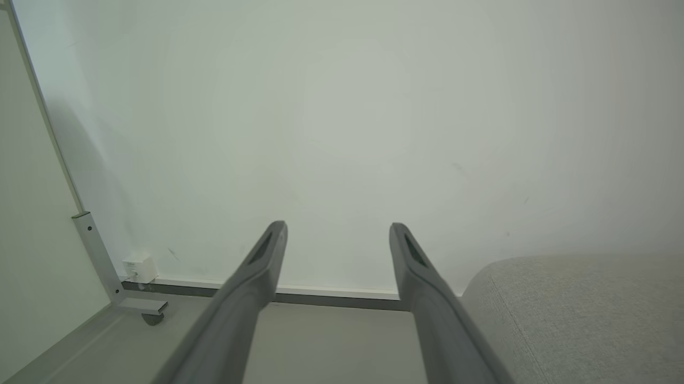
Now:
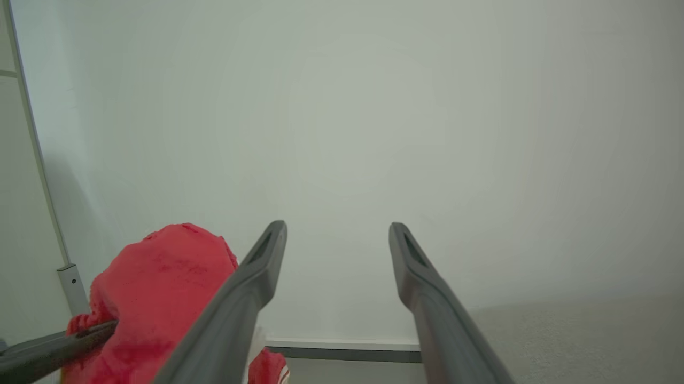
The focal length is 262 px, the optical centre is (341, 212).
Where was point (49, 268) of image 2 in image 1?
[64, 215]
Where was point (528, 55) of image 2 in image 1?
out of view
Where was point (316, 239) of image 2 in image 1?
[331, 188]
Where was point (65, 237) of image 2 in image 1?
[76, 185]
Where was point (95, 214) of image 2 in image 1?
[104, 162]
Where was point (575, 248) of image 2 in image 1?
[610, 203]
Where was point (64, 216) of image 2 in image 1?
[74, 165]
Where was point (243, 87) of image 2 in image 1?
[251, 13]
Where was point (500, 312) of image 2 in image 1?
[531, 262]
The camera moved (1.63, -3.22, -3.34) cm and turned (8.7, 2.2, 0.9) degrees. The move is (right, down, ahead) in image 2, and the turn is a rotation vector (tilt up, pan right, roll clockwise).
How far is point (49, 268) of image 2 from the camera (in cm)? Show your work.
Same point in image 1: (64, 215)
Lens distortion: too large to triangulate
Depth ~ 67.4 cm
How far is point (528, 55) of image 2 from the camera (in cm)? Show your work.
Same point in image 1: out of view, so can't triangulate
Depth ~ 54.7 cm
